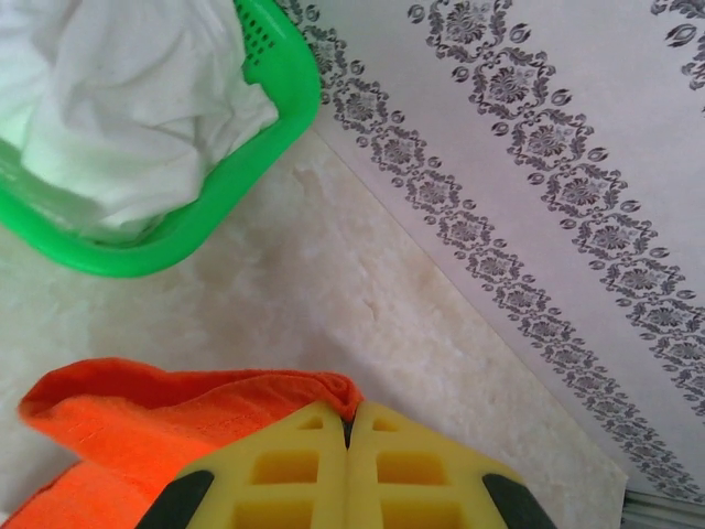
The basket located at (x=290, y=77) is at a depth of 367 millimeters.
The white tees located at (x=121, y=99) is at a depth of 277 millimeters.
The point at (x=521, y=278) is at a depth of 501 millimeters.
